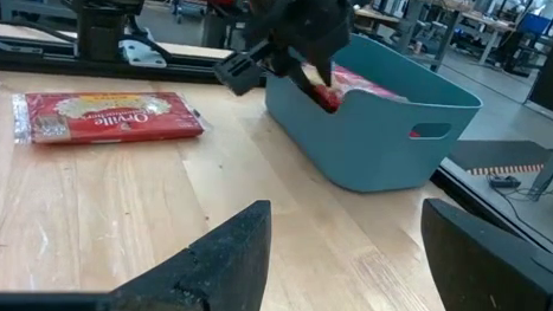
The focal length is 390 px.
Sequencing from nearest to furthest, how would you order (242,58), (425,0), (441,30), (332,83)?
(242,58) < (332,83) < (425,0) < (441,30)

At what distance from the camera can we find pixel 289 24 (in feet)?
1.113

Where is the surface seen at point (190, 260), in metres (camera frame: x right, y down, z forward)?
(-0.015, 0.019, 0.071)

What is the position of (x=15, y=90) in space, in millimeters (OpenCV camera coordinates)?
(-284, -72, 440)

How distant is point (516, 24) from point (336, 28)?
19.461 feet

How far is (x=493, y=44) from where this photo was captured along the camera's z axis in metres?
5.314

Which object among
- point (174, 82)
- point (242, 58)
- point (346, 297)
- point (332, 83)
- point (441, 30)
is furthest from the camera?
point (441, 30)

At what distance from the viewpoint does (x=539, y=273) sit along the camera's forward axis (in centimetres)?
6.0

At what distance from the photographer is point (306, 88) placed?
0.427m

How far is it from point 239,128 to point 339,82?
0.445 ft

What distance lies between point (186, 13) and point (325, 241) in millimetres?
3958

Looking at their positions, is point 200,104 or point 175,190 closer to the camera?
point 175,190

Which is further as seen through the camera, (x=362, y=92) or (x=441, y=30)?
(x=441, y=30)

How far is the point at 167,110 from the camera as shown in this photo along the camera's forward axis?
0.445m

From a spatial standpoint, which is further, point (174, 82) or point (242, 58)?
point (174, 82)

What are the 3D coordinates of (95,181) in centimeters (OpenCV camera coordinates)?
(-15.3, 2.2, 33.9)

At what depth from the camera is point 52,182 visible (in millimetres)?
327

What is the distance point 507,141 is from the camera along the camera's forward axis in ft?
10.894

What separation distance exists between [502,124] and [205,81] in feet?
12.963

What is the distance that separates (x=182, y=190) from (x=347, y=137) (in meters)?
0.163

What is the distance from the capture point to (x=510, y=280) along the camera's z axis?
6.4 cm

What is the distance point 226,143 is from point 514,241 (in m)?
0.387

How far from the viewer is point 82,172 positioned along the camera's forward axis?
0.347 metres
